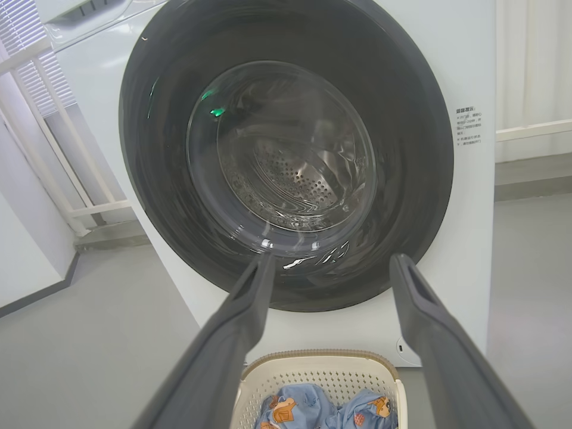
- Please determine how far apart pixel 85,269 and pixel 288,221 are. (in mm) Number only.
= 1519
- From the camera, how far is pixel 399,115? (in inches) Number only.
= 12.7
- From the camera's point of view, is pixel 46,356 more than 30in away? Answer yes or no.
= Yes.
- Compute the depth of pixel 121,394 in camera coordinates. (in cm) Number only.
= 75.9
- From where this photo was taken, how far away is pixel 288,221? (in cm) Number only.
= 51.7
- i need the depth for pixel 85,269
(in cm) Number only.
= 160.6
